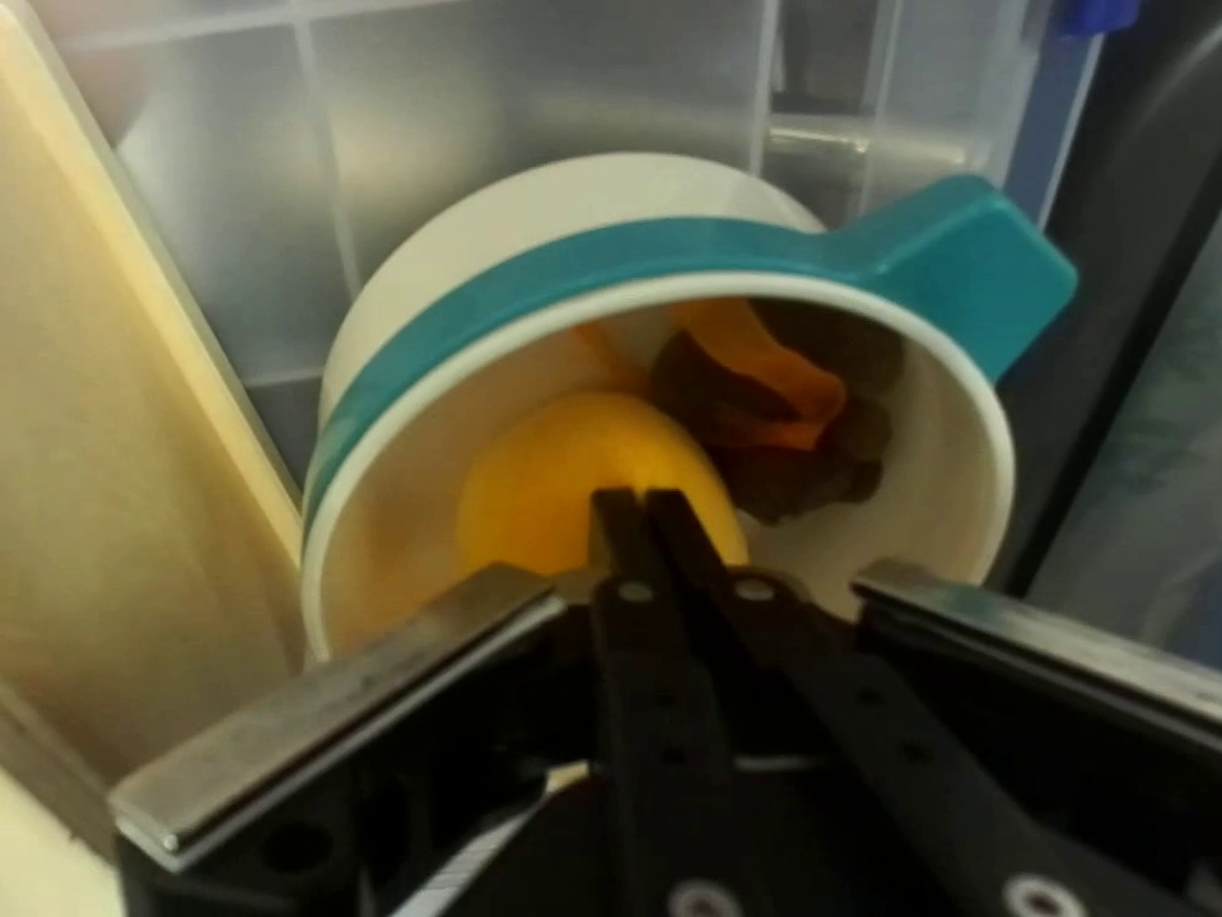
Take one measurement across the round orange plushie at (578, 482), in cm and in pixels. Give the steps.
True size: about 5.1 cm
Edge pixels: (461, 490), (717, 473)
Apparent size = sqrt((717 - 461)^2 + (490 - 473)^2) = 257 px
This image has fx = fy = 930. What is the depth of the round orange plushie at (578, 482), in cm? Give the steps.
Distance = focal length * true size / apparent size = 930 * 5.1 / 257 = 18.5 cm
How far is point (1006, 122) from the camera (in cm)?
18.8
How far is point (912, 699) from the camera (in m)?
0.099
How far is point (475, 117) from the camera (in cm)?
17.7
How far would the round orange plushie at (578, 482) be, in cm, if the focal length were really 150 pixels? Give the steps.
Distance = focal length * true size / apparent size = 150 * 5.1 / 257 = 3.0 cm
